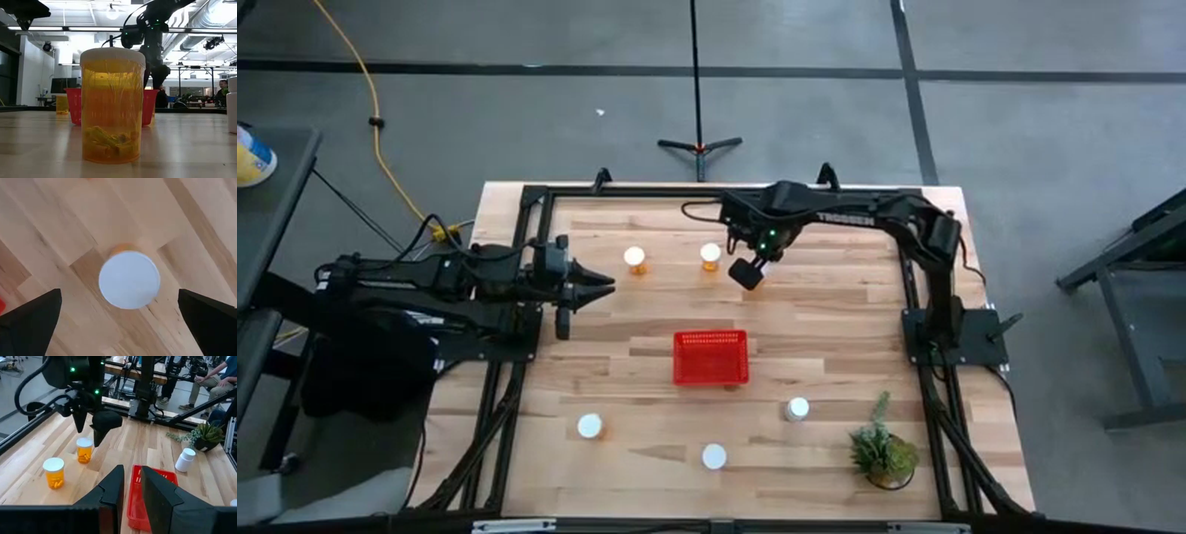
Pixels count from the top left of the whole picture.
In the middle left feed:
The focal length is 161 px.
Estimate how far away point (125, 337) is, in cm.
21.0
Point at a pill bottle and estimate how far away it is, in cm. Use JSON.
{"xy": [129, 278], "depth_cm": 11.5}
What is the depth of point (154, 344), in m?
0.21
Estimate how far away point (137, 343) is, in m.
0.21
